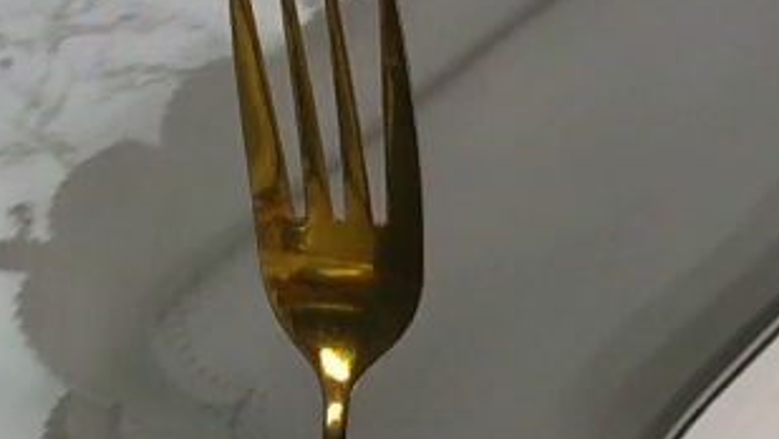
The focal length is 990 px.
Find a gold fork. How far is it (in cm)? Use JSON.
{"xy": [344, 273], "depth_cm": 14.0}
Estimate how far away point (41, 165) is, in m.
0.24
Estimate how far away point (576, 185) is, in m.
0.26
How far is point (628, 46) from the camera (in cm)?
26.5
